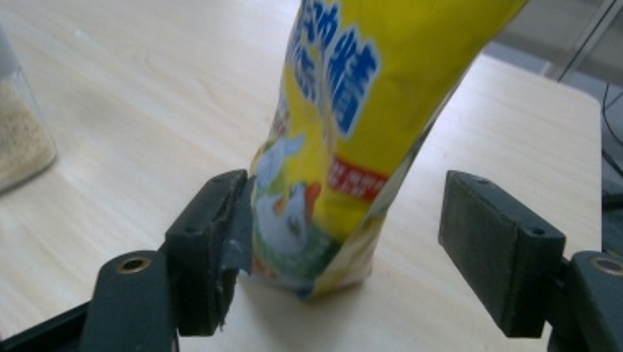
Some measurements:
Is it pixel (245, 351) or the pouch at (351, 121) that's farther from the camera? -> pixel (245, 351)
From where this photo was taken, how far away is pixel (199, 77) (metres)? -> 0.335 metres
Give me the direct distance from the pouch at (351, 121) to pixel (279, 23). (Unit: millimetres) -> 400 millimetres
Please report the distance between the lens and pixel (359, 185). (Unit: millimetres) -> 101 millimetres
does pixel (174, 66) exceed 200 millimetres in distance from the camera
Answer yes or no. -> yes
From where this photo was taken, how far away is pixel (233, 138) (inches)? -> 11.1 inches
